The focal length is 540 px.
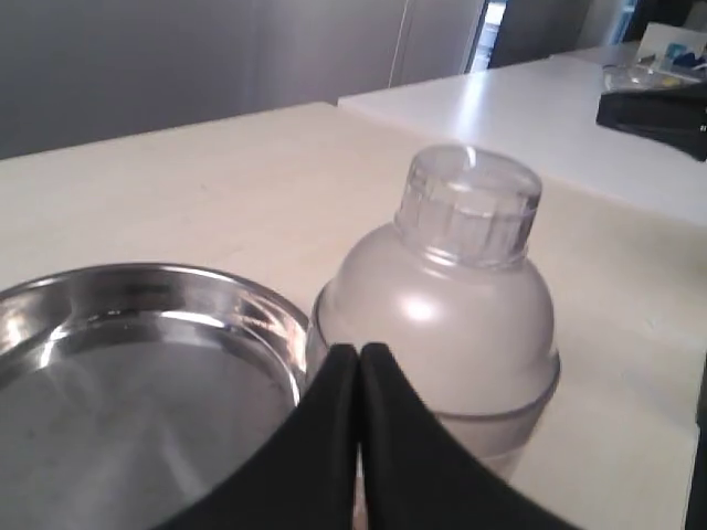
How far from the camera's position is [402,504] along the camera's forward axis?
0.205 ft

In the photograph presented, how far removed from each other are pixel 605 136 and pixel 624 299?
60.0cm

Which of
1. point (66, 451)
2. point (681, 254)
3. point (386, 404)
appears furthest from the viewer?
point (681, 254)

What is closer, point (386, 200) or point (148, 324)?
point (148, 324)

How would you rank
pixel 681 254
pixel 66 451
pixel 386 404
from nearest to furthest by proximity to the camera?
pixel 386 404
pixel 66 451
pixel 681 254

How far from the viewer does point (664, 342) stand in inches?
18.99

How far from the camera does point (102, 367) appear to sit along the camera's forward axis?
1.156ft

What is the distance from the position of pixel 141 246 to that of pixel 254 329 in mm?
164

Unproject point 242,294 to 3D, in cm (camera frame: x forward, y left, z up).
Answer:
(39.1, 7.9, -3.9)

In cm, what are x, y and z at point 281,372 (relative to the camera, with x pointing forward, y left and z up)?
(37.0, 4.8, -9.0)

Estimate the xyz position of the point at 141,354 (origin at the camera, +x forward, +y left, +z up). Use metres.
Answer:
(0.368, 0.141, -0.077)

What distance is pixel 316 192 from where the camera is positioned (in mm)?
652

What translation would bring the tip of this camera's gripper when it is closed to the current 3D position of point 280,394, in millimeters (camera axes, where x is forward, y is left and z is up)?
(238, 49, -69)

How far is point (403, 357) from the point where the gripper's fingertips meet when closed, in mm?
44

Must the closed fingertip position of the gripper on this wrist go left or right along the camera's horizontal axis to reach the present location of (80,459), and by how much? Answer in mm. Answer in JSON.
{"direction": "left", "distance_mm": 147}

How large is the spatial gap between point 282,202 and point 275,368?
0.900 feet

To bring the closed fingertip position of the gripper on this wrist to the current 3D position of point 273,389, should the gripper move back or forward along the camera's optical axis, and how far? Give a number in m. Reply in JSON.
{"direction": "forward", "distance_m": 0.241}

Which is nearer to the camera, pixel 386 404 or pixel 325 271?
pixel 386 404

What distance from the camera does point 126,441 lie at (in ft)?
1.017

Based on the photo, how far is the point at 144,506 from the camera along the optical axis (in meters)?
0.278

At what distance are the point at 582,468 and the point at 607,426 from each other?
49 millimetres

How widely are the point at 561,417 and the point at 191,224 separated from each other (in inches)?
14.50

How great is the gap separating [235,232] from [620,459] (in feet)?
1.223

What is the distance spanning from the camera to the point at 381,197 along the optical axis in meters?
0.671

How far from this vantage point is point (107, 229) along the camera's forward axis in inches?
19.91

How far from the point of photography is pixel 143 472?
0.295m

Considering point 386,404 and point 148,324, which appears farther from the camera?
point 148,324
